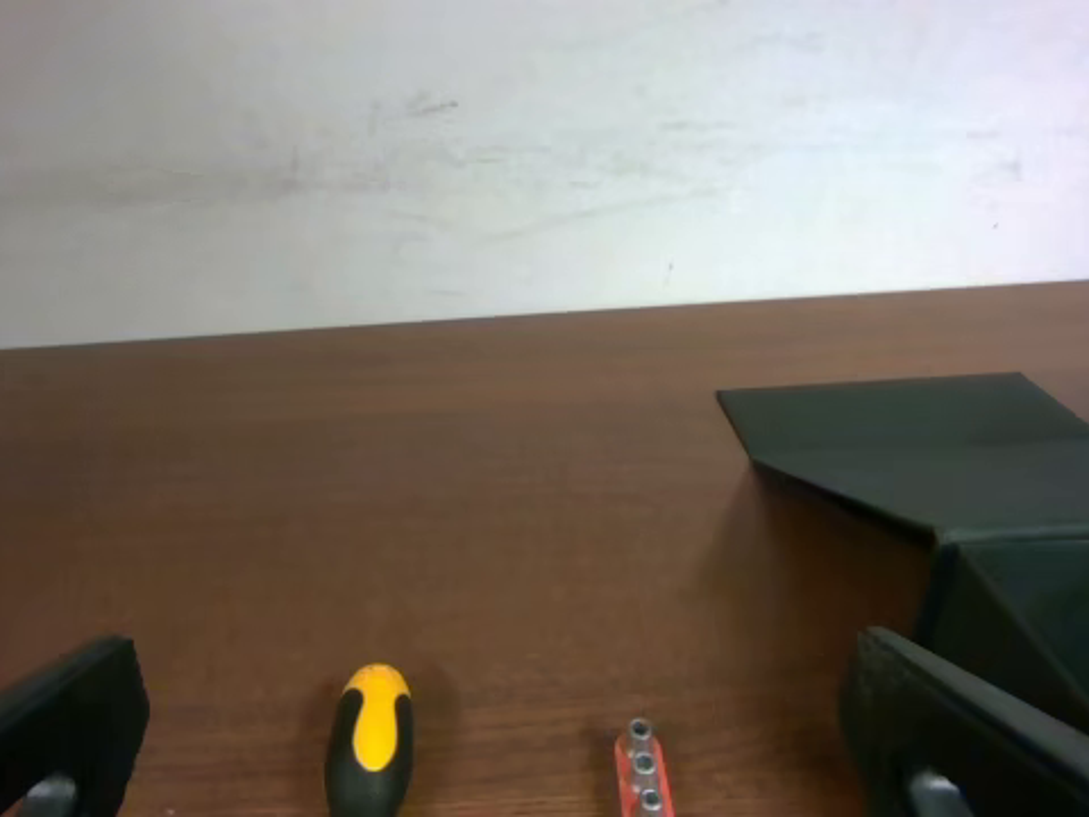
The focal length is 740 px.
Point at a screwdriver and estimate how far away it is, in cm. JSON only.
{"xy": [370, 745], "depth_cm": 24.5}
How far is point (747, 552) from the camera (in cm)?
36.0
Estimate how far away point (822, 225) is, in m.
0.595
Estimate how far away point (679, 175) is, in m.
0.570
